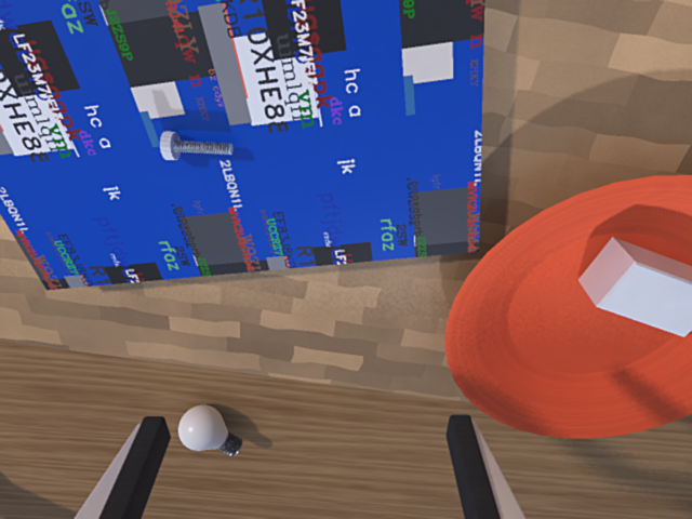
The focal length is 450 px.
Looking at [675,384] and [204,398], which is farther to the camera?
[204,398]

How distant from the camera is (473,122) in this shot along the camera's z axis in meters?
0.188

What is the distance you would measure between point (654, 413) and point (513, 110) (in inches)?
8.39

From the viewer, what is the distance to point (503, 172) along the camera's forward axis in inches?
8.65

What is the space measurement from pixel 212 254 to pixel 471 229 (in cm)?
13.1

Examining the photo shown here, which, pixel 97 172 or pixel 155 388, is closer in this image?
pixel 97 172

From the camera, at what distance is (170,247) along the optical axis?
229mm

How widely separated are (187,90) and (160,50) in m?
0.017

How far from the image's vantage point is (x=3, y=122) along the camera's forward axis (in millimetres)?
198

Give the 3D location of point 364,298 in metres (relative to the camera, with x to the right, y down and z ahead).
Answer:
(0.011, 0.023, 0.266)

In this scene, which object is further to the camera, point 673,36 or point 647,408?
point 647,408

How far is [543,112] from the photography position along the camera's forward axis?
20.4cm

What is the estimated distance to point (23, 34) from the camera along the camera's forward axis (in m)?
0.178

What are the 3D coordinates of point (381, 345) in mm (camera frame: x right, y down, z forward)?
(22, 55, 285)

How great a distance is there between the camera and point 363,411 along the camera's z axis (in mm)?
321

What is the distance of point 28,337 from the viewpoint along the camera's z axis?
11.68 inches

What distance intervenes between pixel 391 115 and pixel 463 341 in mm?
135

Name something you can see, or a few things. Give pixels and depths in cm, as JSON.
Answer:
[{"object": "bulb", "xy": [208, 431], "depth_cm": 30.3}, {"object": "bolt", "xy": [180, 146], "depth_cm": 19.2}, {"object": "block", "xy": [641, 287], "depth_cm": 21.6}, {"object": "plate", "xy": [555, 332], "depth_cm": 26.7}, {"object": "book", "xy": [262, 80], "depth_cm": 18.3}]
